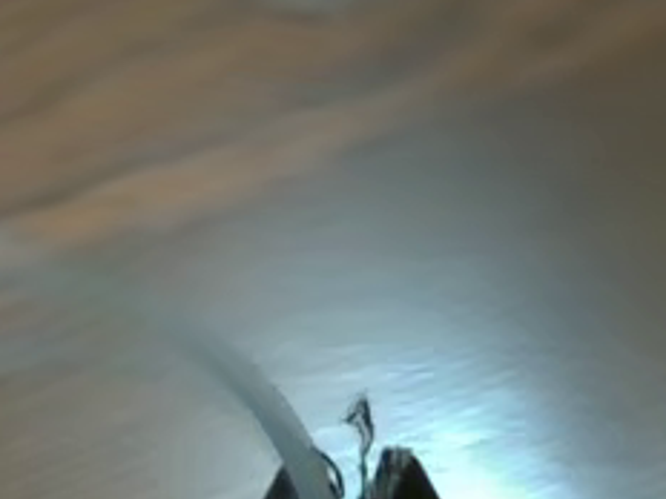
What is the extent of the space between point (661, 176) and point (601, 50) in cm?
3.6

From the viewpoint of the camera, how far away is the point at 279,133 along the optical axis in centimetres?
24.7

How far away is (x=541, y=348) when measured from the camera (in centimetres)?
25.6

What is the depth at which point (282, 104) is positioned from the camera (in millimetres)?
245

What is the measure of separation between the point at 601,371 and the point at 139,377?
13.1 cm

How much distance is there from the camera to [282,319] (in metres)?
0.263

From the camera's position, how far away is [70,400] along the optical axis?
0.914 ft

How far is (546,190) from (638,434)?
7.4 centimetres

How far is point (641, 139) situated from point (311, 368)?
10.9cm

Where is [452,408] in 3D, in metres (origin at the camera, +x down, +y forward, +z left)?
(0.044, 0.264, -0.033)

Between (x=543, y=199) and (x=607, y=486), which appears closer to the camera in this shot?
(x=543, y=199)

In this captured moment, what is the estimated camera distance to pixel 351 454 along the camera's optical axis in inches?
10.71

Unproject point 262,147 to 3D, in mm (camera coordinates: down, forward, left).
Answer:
(-28, 249, 19)

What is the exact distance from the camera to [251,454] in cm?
27.6

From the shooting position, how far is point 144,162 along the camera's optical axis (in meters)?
0.255

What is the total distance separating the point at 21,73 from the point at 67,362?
85mm

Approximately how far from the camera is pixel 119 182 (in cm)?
25.7

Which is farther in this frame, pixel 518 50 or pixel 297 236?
pixel 297 236

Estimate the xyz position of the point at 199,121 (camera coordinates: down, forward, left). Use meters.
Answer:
(-0.034, 0.249, 0.036)

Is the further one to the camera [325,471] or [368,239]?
[325,471]

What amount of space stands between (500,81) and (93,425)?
15.5 centimetres
